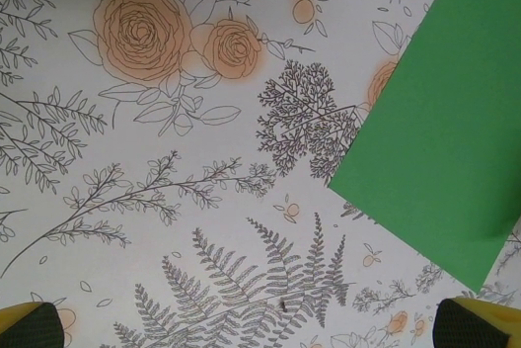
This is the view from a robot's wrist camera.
1. What's the distance from my viewpoint to the green paper sheet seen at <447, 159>?
1) 26.1 cm
2) 12.1 cm
3) 56.6 cm
1
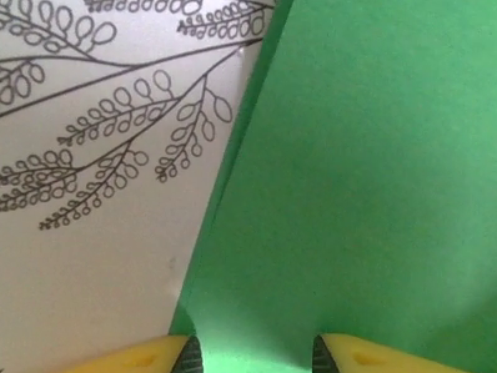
2. What's the distance from my viewpoint to the paper seen at <51, 36>?
1) 1.3 cm
2) 6.1 cm
3) 0.6 cm
4) 2.8 cm
2
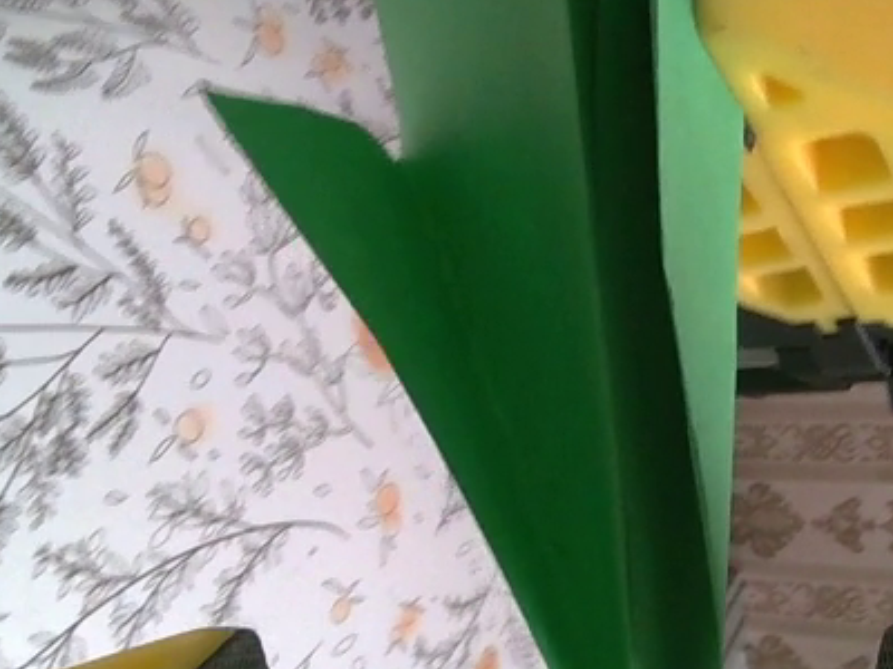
3. What's the distance from my viewpoint to the bright-green paper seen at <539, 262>?
1) 18.4 cm
2) 34.6 cm
3) 9.8 cm
3
